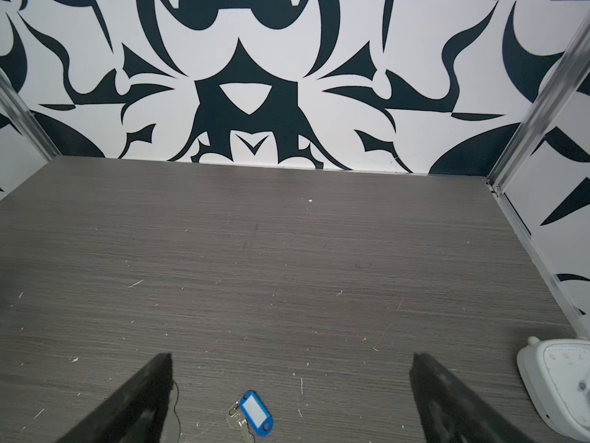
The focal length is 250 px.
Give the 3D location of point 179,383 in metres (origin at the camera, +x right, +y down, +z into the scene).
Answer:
(-0.152, 0.198, 0.320)

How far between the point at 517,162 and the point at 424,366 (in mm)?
668

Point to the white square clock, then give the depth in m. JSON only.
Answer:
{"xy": [583, 390], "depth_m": 0.275}

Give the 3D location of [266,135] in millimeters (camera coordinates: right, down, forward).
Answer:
(-72, -198, 614)

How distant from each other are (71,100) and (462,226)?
0.94m

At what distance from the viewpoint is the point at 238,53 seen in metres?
0.51

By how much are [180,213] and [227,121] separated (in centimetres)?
23.7

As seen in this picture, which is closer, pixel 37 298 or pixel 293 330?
pixel 293 330

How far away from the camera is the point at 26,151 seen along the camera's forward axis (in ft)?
2.19

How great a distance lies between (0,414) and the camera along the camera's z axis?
30.1cm

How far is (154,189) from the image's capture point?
0.59 meters

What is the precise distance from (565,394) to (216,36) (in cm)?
72.3

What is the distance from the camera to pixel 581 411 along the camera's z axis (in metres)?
0.26

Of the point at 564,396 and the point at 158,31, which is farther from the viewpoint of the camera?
the point at 158,31

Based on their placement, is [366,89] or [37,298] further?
[366,89]

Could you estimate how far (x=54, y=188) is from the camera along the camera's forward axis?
60.3 cm

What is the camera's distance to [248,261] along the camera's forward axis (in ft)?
1.46

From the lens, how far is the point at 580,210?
42.5 cm
